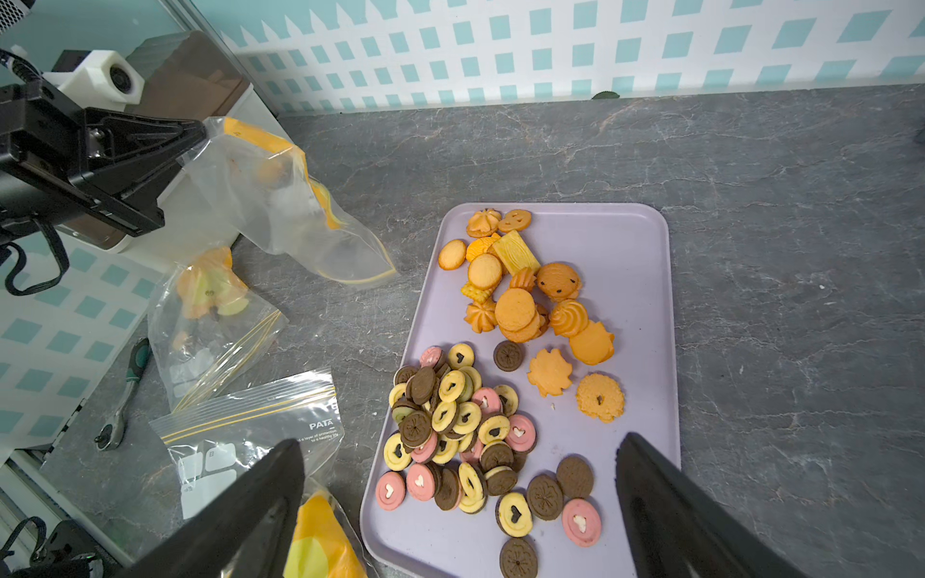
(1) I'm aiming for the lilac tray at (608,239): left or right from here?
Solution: right
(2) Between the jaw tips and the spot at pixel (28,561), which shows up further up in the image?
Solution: the jaw tips
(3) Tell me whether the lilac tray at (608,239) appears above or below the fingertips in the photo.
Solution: above
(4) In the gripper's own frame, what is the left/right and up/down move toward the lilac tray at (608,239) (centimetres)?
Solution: 17.9 right / 4.4 down
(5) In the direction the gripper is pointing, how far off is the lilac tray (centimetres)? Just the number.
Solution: 30.1
